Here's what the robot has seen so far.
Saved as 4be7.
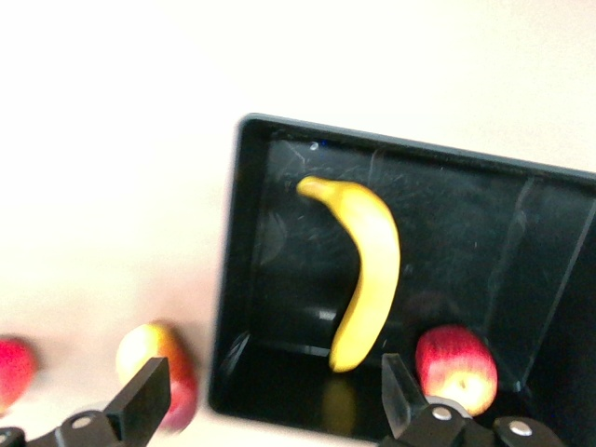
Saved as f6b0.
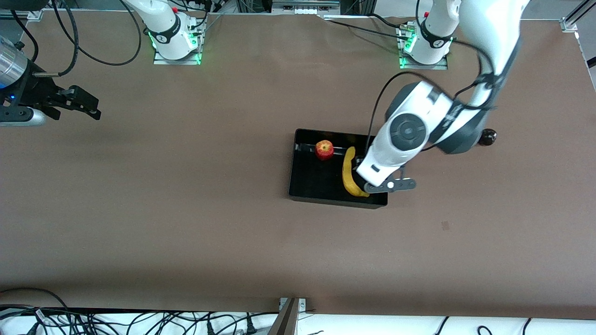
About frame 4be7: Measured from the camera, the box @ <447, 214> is 13.4 in away.
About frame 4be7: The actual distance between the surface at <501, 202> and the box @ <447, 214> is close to 1.9 in.
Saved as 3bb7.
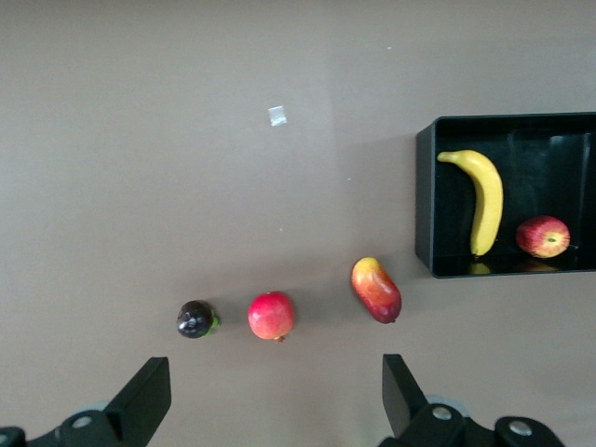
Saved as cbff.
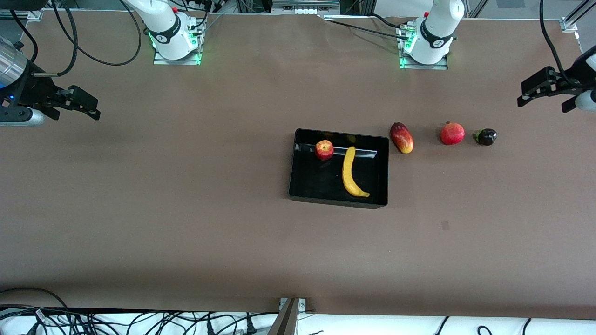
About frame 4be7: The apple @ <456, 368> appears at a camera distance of 12.6 in.
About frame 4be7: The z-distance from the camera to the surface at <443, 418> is 4.0 in.
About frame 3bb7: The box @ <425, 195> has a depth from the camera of 22.6 in.
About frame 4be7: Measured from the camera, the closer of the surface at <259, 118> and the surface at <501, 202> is the surface at <259, 118>.
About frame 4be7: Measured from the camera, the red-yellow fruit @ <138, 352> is 14.0 in away.
